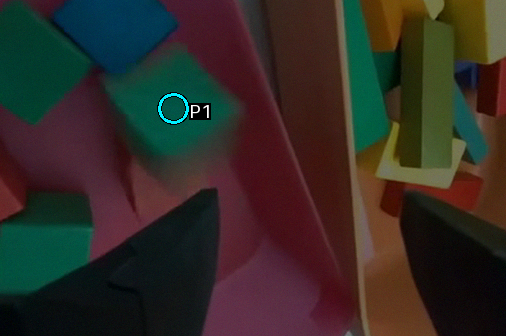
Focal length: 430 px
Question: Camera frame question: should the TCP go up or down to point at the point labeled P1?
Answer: Up, in the image.

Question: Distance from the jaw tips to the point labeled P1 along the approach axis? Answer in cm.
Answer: 4.0 centimetres.

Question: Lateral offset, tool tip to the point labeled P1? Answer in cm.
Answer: About 4.2 centimetres to the left.

